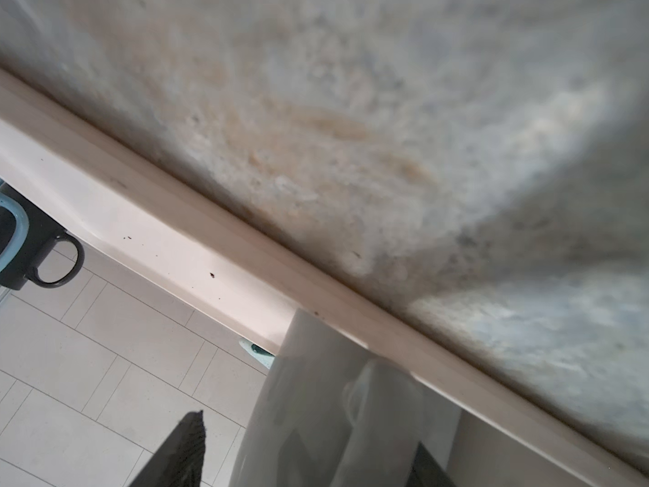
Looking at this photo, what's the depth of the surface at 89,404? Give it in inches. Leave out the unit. 24.3
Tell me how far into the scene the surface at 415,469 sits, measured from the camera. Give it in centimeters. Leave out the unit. 7.0
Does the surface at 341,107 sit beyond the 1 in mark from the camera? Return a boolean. true
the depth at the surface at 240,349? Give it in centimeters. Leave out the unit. 75.2
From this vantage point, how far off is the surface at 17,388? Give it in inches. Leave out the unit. 22.8
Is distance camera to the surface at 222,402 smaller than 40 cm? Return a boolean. false
